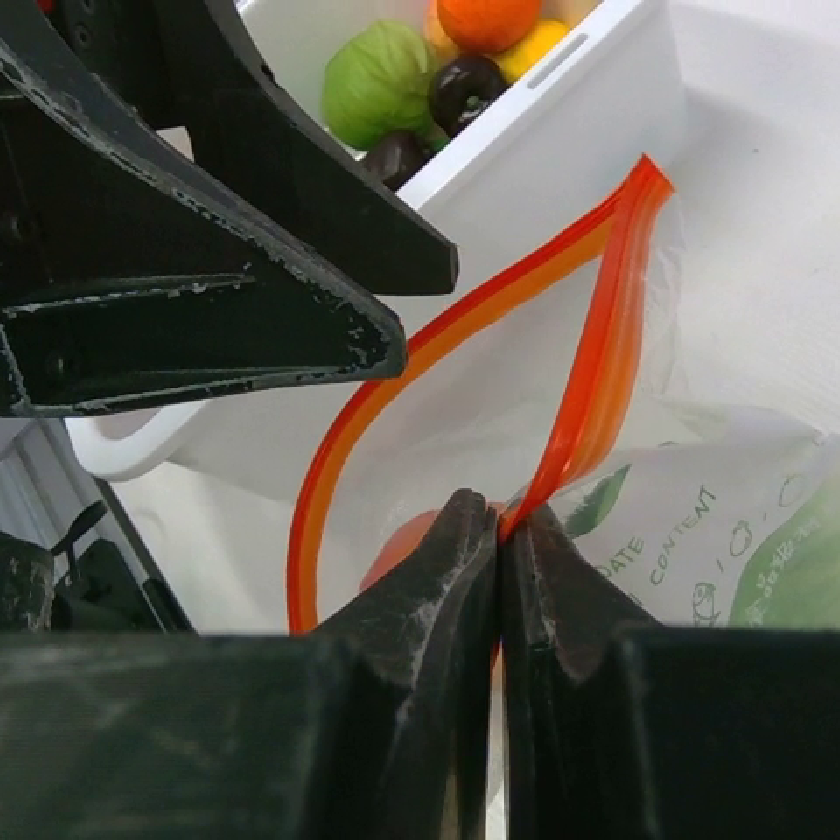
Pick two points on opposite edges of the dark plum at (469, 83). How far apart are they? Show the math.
True size ≈ 5.6 cm
Edge pixels: (432, 116), (494, 62)
Size in the image = √((494 − 432)² + (116 − 62)²) = 82 px
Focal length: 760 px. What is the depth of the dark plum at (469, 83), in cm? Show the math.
Distance = focal length × true size ÷ size in the image = 760 × 5.6 ÷ 82 = 51.9 cm
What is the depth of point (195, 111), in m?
0.21
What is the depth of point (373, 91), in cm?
54.2
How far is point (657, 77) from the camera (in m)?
0.43
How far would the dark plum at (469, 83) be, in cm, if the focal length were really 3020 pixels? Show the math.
Distance = focal length × true size ÷ size in the image = 3020 × 5.6 ÷ 82 = 206.2 cm
